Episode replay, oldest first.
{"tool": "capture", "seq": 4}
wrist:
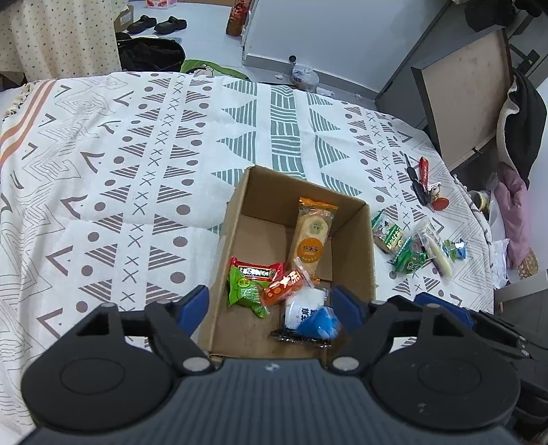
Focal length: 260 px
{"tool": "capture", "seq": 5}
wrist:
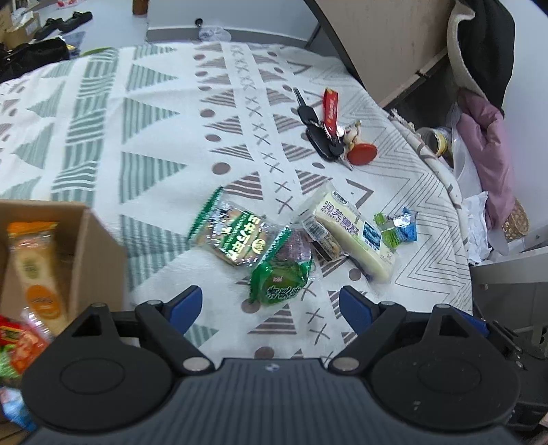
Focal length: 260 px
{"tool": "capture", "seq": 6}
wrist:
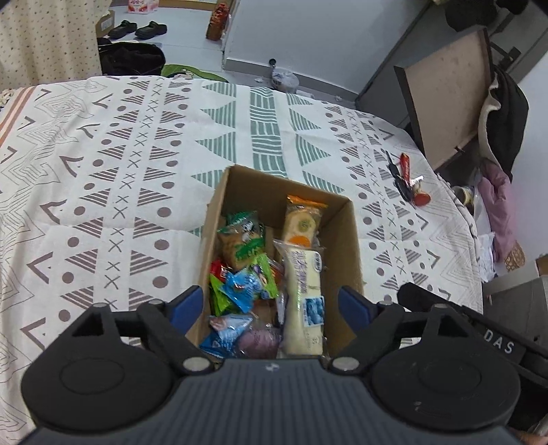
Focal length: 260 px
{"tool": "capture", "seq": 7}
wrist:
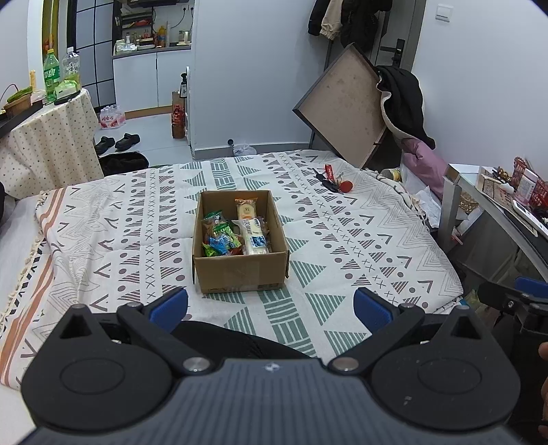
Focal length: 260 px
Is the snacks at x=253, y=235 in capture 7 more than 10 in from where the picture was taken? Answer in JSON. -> {"answer": true}
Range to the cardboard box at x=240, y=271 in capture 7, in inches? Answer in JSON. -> {"answer_in": 16.3}
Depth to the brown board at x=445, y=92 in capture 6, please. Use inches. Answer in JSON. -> {"answer_in": 19.2}
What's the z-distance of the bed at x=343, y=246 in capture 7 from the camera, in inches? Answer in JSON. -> {"answer_in": 23.0}
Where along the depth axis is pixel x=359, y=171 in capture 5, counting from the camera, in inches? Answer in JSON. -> {"answer_in": 13.2}
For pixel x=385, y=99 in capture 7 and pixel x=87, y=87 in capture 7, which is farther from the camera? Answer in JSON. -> {"answer": "pixel x=87, y=87 in capture 7"}
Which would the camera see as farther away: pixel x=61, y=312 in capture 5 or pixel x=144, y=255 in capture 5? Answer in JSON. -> {"answer": "pixel x=144, y=255 in capture 5"}
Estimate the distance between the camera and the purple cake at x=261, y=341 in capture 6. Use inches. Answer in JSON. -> {"answer_in": 9.3}
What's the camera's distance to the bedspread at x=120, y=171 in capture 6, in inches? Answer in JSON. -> {"answer_in": 12.9}
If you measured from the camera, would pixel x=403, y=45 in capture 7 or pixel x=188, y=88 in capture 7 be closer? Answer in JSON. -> {"answer": "pixel x=403, y=45 in capture 7"}
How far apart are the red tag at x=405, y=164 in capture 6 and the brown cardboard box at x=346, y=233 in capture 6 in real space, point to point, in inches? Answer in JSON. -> {"answer_in": 14.6}
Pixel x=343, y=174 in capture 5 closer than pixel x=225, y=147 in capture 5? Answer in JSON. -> {"answer": false}
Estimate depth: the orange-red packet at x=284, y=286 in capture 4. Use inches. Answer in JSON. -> {"answer_in": 11.1}
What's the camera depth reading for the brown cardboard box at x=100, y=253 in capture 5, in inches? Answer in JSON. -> {"answer_in": 5.4}
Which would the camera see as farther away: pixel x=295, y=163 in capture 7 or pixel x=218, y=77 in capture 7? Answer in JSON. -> {"answer": "pixel x=218, y=77 in capture 7"}
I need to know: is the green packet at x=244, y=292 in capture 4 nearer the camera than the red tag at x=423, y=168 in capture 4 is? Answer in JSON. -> {"answer": true}
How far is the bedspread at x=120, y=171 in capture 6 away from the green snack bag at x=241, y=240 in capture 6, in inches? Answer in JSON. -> {"answer_in": 8.9}
